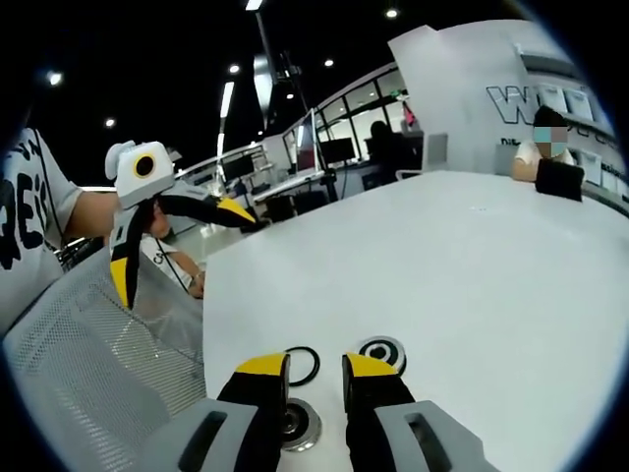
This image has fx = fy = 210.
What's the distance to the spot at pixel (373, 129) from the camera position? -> About 2.02 m
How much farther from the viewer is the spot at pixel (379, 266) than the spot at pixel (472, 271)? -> About 0.08 m
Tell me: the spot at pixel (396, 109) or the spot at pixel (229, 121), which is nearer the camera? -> The spot at pixel (396, 109)
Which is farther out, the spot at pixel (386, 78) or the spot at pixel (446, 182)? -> The spot at pixel (386, 78)
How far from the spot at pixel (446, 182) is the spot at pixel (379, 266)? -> About 0.64 m
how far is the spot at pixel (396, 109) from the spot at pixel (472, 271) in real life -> About 3.51 m
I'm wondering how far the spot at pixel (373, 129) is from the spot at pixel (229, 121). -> About 2.98 m
